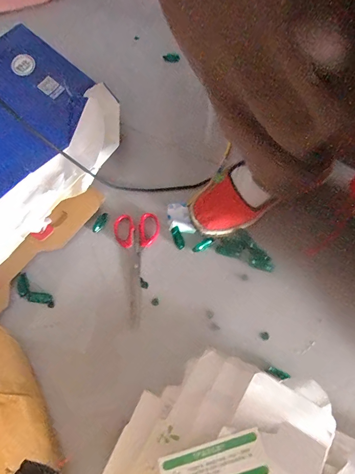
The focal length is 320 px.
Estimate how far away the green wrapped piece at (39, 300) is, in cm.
44.0
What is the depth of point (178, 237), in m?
0.471
